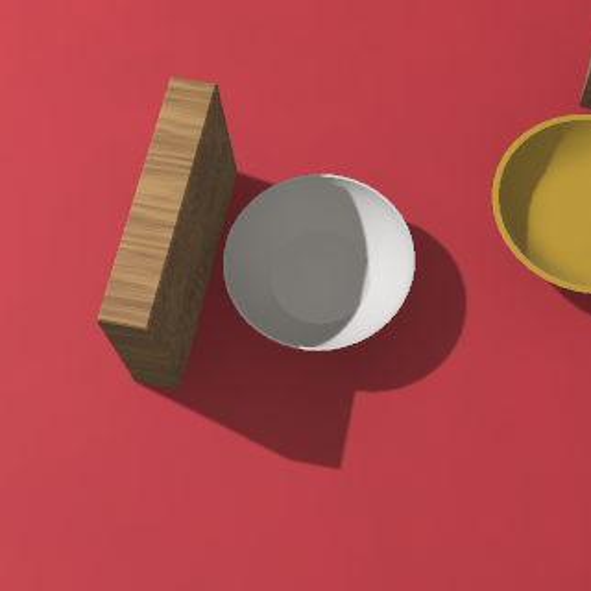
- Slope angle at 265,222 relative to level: 46°
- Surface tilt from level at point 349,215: 41°
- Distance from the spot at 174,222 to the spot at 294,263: 9 cm
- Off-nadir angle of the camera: 22°
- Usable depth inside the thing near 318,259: 2 cm
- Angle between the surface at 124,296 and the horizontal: 0°
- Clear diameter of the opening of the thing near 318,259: 8 cm
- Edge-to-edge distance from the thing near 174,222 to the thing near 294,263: 1 cm
